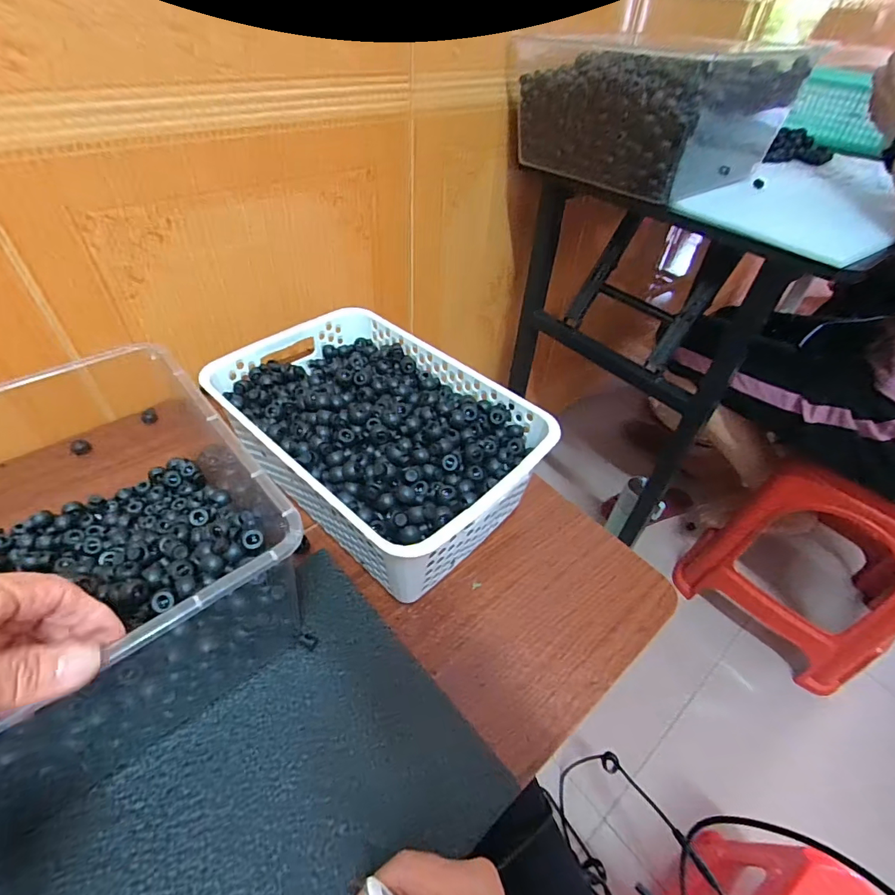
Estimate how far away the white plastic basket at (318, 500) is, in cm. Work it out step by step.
Opposite edges: (229, 353), (455, 570)
True size ≈ 31.8 cm
Size in pixels = √((455 − 229)² + (570 − 353)²) = 313 px
Focal length ≈ 470 px
Depth = focal length × true size / size in pixels = 470 × 31.8 / 313 = 47.8 cm
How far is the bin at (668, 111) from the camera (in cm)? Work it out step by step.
Opposite edges: (512, 57), (812, 70)
True size ≈ 41.2 cm
Size in pixels = √((812 − 512)² + (70 − 57)²) = 300 px
Depth = focal length × true size / size in pixels = 470 × 41.2 / 300 = 64.5 cm
